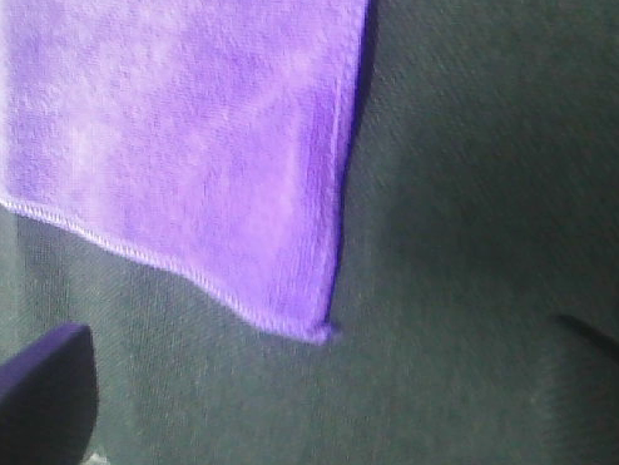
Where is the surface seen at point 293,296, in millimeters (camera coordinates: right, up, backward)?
(-5, -19, -184)

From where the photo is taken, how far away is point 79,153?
229mm

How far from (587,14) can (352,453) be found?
0.134 metres

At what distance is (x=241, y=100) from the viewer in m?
0.179

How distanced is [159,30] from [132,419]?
0.496ft

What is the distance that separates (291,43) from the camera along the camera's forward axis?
163 mm

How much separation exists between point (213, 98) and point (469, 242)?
86 millimetres

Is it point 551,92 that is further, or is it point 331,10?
point 331,10

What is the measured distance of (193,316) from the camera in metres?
0.216

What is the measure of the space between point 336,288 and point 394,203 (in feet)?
0.106

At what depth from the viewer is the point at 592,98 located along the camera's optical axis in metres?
0.127

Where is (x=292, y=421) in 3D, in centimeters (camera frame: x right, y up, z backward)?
(-0.5, -5.9, -20.1)

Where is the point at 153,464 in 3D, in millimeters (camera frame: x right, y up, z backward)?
(-61, -90, -252)

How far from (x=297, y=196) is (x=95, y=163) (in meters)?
0.090

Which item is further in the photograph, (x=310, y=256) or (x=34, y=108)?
(x=34, y=108)

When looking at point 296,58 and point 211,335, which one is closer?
point 296,58

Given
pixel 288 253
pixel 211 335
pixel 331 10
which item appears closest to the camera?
pixel 331 10

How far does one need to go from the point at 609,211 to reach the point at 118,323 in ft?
0.588

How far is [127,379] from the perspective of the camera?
0.814 feet

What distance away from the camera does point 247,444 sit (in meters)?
0.216

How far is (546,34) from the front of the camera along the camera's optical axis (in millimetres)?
128

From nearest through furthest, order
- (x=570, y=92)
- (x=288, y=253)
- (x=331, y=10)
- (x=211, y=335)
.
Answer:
(x=570, y=92)
(x=331, y=10)
(x=288, y=253)
(x=211, y=335)

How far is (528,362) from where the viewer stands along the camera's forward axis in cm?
15.0
